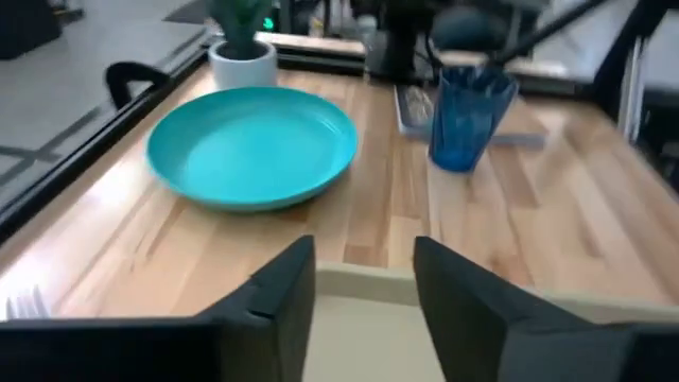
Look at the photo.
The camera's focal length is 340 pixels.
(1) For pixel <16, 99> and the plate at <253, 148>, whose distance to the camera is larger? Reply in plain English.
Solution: It would be pixel <16, 99>.
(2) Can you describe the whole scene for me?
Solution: A black gripper points towards a wooden surface made of strips in different shades. A round turquoise plate sits on the left, with a plant in a white pot behind it, and a blue cup stands further right. Some dark equipment is visible at the back, and a pale surface or edge lies just beyond the gripper's fingers.
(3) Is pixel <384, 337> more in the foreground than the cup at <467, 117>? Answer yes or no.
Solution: Yes.
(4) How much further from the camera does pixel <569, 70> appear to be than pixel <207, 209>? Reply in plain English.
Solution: Pixel <569, 70> is 27.6 centimeters farther back.
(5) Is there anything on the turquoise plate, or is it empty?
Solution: The turquoise plate is empty.
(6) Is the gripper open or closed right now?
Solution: The gripper is open, with a gap between its two black fingers.
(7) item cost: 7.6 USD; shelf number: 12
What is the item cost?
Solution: 7.6 USD
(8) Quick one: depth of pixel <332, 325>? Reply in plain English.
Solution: That's 27.8 centimeters.
